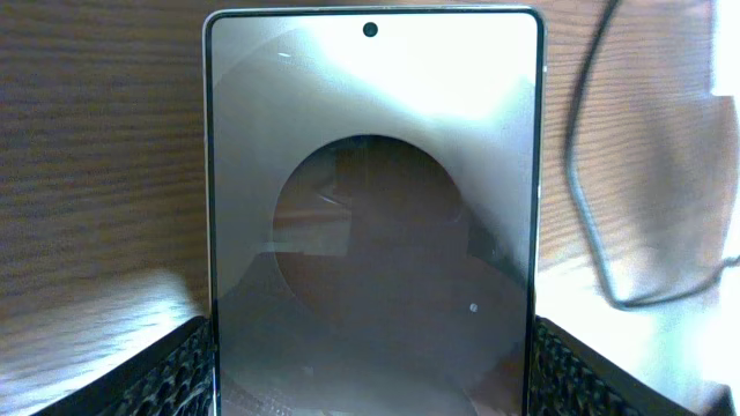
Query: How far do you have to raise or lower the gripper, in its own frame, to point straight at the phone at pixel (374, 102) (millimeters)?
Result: up: 57
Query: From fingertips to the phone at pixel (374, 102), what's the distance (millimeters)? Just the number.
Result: 58
